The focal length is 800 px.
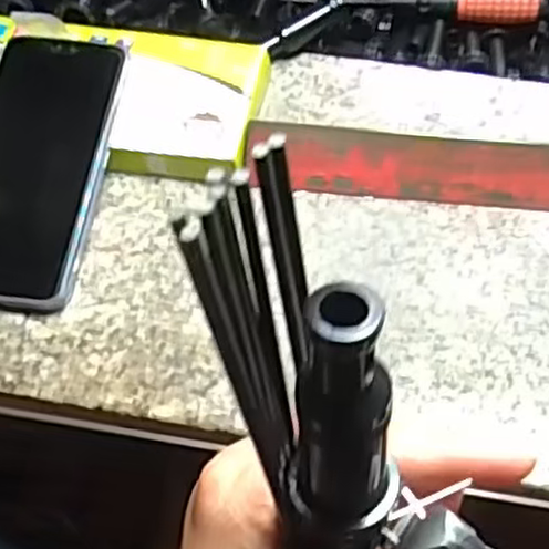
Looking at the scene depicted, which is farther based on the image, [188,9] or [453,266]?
[188,9]

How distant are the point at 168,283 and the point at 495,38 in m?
0.265

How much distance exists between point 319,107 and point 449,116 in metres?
0.079

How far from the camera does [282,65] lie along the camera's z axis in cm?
50.9

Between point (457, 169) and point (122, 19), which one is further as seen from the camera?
point (122, 19)

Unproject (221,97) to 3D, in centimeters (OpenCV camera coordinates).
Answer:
(-2.9, -10.0, 46.1)

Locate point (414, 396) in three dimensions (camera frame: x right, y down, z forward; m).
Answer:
(0.066, 0.058, 0.375)

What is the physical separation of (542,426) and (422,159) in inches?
6.29

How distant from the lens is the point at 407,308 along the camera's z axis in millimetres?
403

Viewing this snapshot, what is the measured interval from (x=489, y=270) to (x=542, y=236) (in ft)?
0.125

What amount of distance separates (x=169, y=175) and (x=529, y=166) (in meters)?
0.200

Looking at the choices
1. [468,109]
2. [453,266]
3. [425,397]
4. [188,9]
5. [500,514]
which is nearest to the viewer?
[425,397]

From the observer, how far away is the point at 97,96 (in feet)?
1.481

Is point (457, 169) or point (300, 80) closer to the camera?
point (457, 169)

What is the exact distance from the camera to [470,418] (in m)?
0.366

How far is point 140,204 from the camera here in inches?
17.88

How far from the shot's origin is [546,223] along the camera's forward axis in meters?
0.427

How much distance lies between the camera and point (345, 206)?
1.450ft

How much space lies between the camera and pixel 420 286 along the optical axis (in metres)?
0.409

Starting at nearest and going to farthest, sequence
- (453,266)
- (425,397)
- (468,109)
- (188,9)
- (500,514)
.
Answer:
(425,397) → (453,266) → (468,109) → (188,9) → (500,514)

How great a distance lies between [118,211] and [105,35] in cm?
11.9

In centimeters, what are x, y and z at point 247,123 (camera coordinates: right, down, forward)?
(-1.5, -8.4, 45.1)

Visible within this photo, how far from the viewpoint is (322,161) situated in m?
0.446
